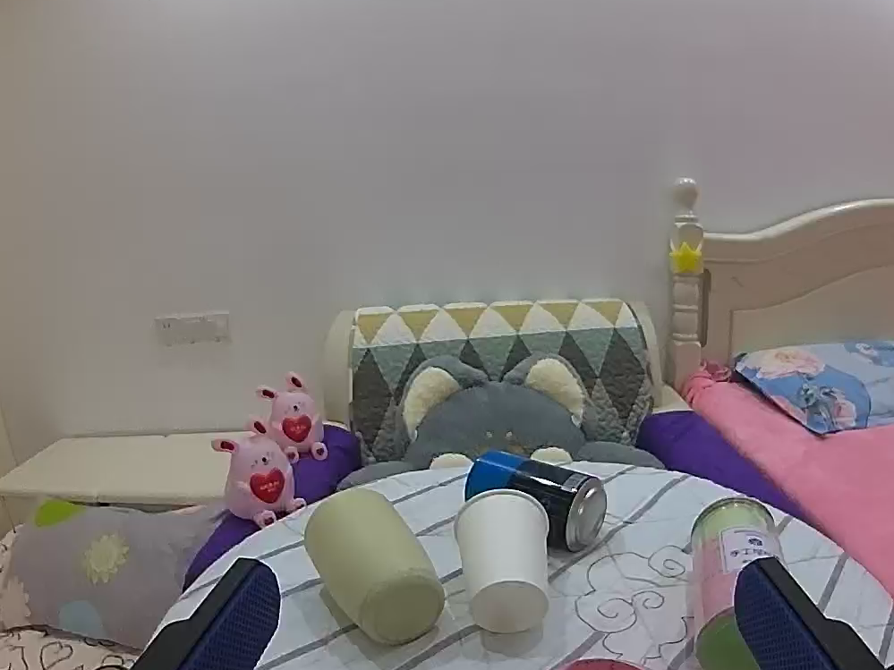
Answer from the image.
<question>To pick up the white paper cup near (503, 527), how wide is it across? I need it in centimetres.</question>
<answer>5.7</answer>
<question>how far is it the white paper cup near (503, 527) to the blue can near (572, 499)
I need it in centimetres.</question>
<answer>7.3</answer>
<question>Which sits in front relative to the camera, the white paper cup near (503, 527) or the grey plush toy?</question>
<answer>white paper cup</answer>
